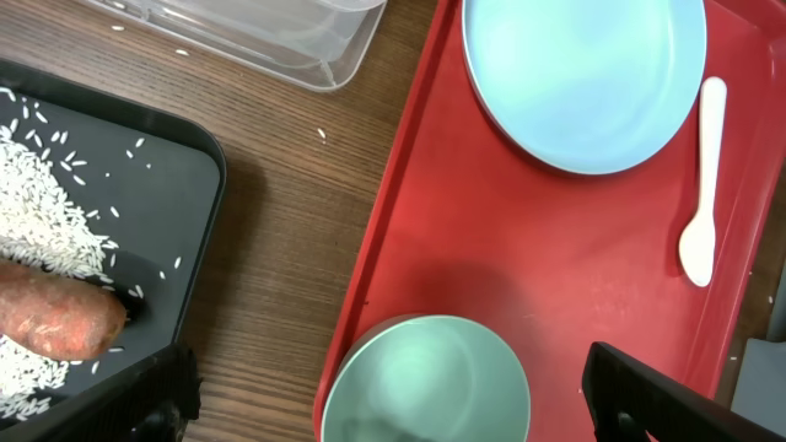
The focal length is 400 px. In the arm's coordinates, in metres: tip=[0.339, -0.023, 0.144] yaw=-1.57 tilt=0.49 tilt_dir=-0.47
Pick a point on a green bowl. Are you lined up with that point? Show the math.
Green bowl: pixel (430, 387)
Going straight down, the gripper lands at: (332, 271)
Offset right in the picture ≈ 0.063 m
Offset up in the picture ≈ -0.077 m
Picture right, in the arm's axes = (cos(yaw), sin(yaw)) = (cos(-1.57), sin(-1.57)) = (0.001, -1.000)
Picture up, in the arm's axes = (-sin(yaw), cos(yaw)) = (1.000, 0.001)
Move = offset right * picture right + offset up * picture up = 0.063 * (0.001, -1.000) + (-0.077) * (1.000, 0.001) = (-0.077, -0.063) m
Goal = tip + move = (0.339, -0.023) + (-0.077, -0.063) = (0.262, -0.086) m
Length of the move = sqrt((-0.077)^2 + (-0.063)^2) = 0.099 m
Lined up (within 0.02 m)? 0.099 >= 0.02, so no
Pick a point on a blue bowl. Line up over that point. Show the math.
Blue bowl: pixel (587, 66)
Going straight down, the gripper lands at: (332, 271)
Offset right in the picture ≈ 0.176 m
Offset up in the picture ≈ 0.141 m
Picture right, in the arm's axes = (cos(yaw), sin(yaw)) = (cos(-1.57), sin(-1.57)) = (0.001, -1.000)
Picture up, in the arm's axes = (-sin(yaw), cos(yaw)) = (1.000, 0.001)
Move = offset right * picture right + offset up * picture up = 0.176 * (0.001, -1.000) + 0.141 * (1.000, 0.001) = (0.141, -0.176) m
Goal = tip + move = (0.339, -0.023) + (0.141, -0.176) = (0.480, -0.199) m
Length of the move = sqrt(0.141^2 + (-0.176)^2) = 0.226 m
Lined up before moving (within 0.02 m)? 0.226 >= 0.02, so no
